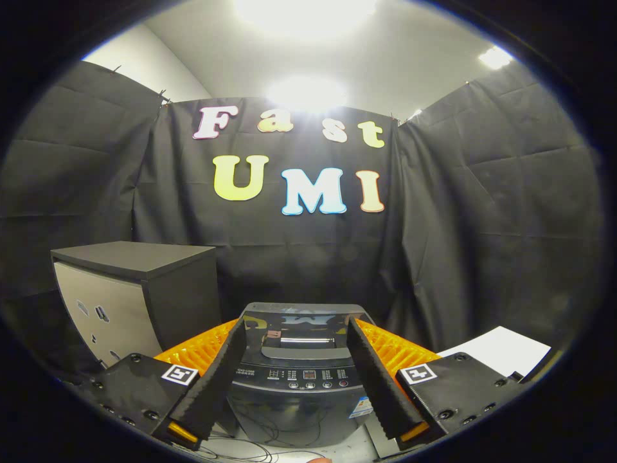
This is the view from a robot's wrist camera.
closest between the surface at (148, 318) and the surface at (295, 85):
the surface at (148, 318)
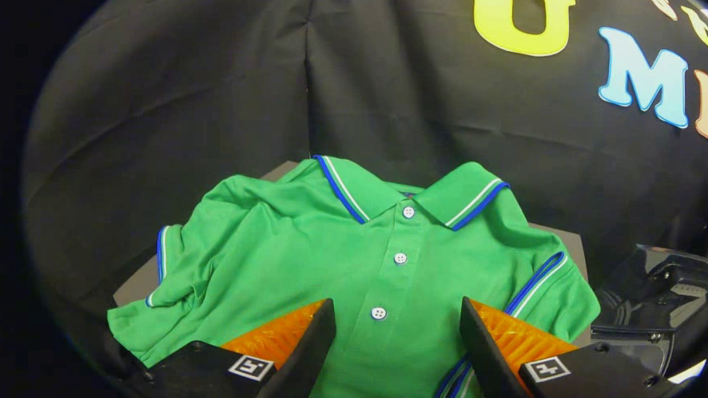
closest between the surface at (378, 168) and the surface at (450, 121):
the surface at (450, 121)
